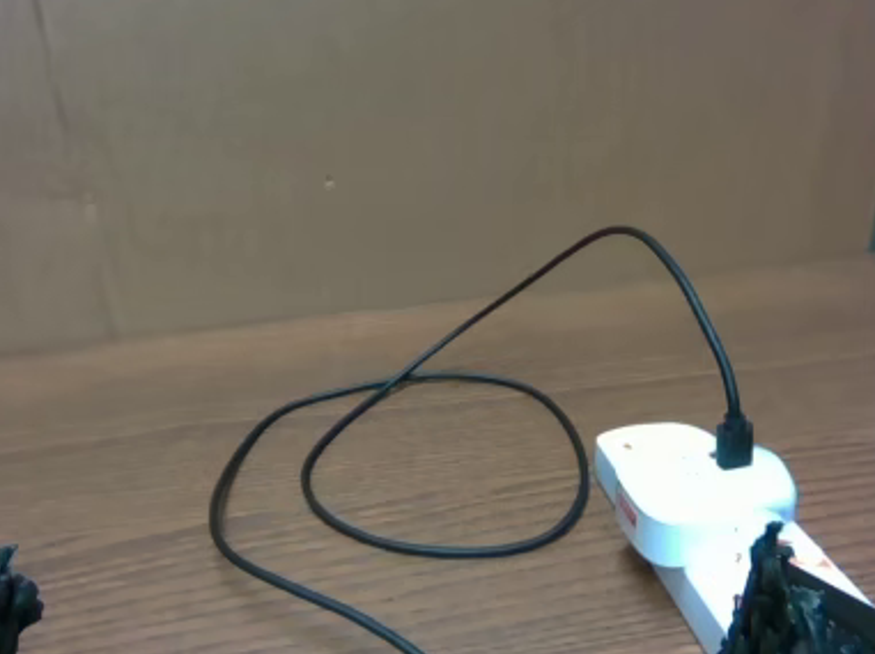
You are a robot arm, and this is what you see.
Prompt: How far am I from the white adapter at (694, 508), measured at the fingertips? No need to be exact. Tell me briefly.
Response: About 25 centimeters straight-line.

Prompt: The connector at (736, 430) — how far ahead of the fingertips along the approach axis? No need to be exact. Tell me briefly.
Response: Roughly 19 centimeters ahead of the tips.

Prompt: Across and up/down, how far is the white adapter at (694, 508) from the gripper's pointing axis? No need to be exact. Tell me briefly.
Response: It's 13 centimeters to the right and 12 centimeters down.

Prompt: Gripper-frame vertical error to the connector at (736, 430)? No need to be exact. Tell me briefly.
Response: You'd move 10 centimeters down.

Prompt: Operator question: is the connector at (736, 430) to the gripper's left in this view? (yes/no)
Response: no

